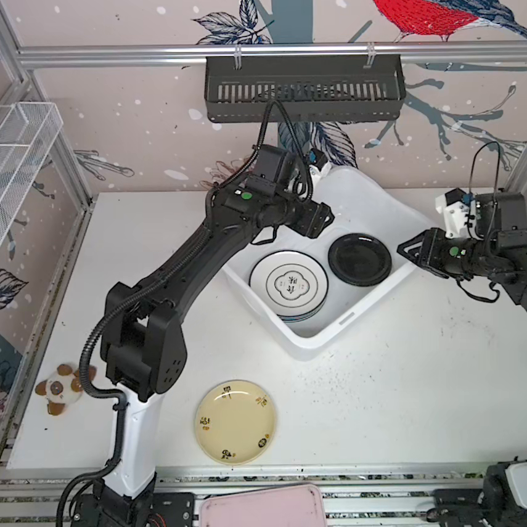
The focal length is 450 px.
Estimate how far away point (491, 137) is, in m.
1.145
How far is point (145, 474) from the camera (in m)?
0.647
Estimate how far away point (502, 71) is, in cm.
100.0
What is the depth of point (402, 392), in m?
0.890
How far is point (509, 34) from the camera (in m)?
0.938
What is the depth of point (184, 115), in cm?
109.6
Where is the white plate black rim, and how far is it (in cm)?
(292, 283), 102.7 cm
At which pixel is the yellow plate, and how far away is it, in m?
(235, 423), 0.852 m
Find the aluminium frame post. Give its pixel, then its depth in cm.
(28, 88), 98.1 cm
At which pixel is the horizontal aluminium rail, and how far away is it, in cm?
(310, 51), 95.7 cm
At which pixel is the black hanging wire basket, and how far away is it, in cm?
(236, 89), 95.6 cm
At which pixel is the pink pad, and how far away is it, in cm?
(245, 522), 71.6 cm
